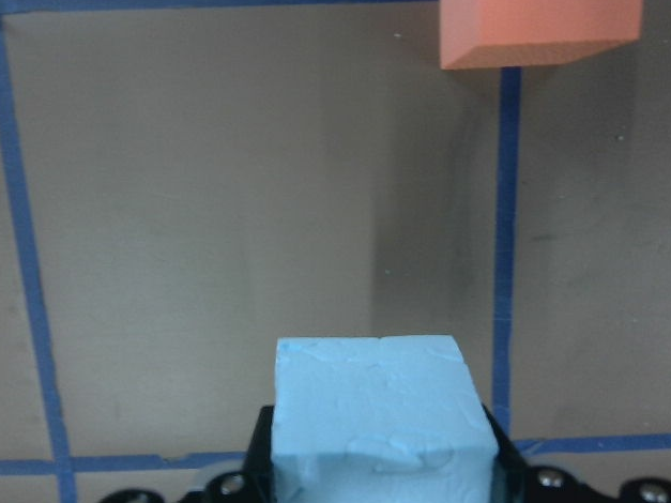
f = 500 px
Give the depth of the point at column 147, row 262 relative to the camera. approximately 24.8 centimetres
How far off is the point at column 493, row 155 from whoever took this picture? approximately 24.0 centimetres
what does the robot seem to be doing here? it seems to be holding or picking up a block, maybe to move it somewhere on the taped surface.
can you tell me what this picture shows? a light blue block at a black gripper and an orange block near the top, over a grayish surface marked with blue tape lines.
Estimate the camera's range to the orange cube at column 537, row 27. approximately 17.2 centimetres
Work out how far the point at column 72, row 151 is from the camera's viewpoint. approximately 23.7 centimetres
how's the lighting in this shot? fairly dim, with soft shadows
